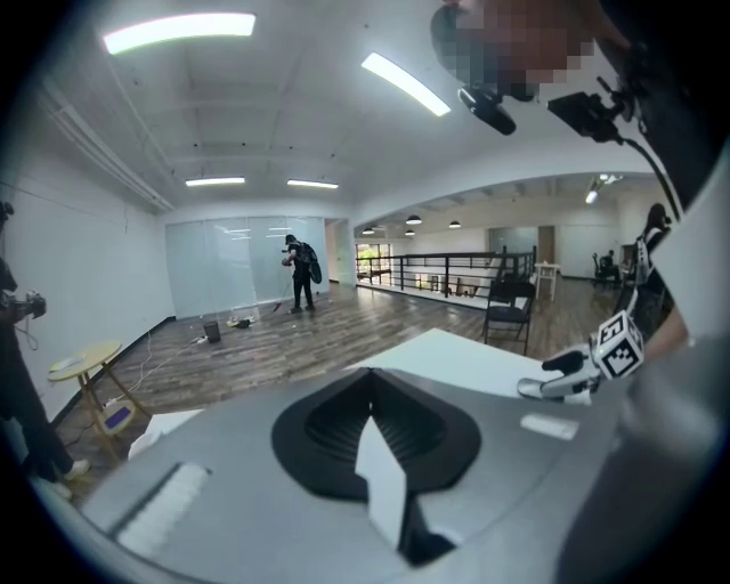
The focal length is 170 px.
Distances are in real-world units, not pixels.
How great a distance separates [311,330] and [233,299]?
8.715 feet

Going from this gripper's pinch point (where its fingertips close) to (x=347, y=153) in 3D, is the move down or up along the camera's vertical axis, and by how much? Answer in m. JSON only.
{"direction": "up", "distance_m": 3.127}

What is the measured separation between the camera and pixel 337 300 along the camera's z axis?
3893mm

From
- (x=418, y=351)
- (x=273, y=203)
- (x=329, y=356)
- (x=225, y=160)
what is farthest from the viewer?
(x=273, y=203)

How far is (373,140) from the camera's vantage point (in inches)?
116.83

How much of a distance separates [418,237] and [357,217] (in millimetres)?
2176

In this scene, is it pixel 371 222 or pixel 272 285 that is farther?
pixel 371 222

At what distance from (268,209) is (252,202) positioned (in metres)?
0.421

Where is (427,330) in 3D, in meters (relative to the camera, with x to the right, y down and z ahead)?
(0.771, 0.554, 2.111)

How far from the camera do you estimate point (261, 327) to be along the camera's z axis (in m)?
2.498

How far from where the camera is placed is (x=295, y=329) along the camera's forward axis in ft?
8.044

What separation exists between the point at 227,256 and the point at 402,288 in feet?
13.924

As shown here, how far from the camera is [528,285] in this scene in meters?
1.136

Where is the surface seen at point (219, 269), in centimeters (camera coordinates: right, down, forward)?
(-338.9, -39.8, 326.6)

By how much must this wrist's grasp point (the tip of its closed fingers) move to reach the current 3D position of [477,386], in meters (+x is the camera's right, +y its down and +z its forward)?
(0.226, 0.158, 0.191)

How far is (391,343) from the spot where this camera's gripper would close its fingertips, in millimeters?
1880

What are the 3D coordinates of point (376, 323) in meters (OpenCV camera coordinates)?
(0.147, 0.531, 2.481)

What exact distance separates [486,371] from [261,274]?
4.566 m

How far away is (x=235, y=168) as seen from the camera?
112.00 inches

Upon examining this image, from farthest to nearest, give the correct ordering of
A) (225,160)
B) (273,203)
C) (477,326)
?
1. (273,203)
2. (225,160)
3. (477,326)

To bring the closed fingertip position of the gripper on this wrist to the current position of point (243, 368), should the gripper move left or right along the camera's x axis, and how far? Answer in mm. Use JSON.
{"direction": "left", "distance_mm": 1280}

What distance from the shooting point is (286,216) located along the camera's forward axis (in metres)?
3.993

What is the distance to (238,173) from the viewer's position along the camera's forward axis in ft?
10.143

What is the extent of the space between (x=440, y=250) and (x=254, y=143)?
5754mm

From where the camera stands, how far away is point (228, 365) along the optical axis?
1494 mm

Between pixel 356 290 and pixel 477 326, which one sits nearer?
pixel 477 326
